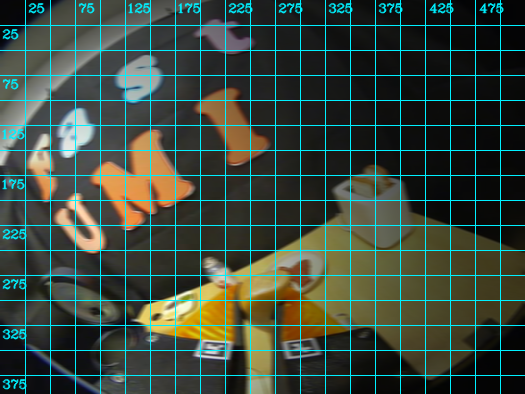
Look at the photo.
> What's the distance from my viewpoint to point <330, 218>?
30.0 inches.
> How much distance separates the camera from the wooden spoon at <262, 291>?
4.1 inches.
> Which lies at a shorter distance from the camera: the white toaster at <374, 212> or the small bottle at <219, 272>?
The white toaster.
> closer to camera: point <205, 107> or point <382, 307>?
Point <382, 307>.
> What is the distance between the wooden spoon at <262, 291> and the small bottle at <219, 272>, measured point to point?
17.8 inches.
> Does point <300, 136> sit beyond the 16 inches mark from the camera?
Yes.
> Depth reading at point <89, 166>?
24.3 inches.
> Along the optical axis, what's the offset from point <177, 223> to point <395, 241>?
-11.7 inches.
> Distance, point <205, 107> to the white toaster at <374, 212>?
24.5 inches.
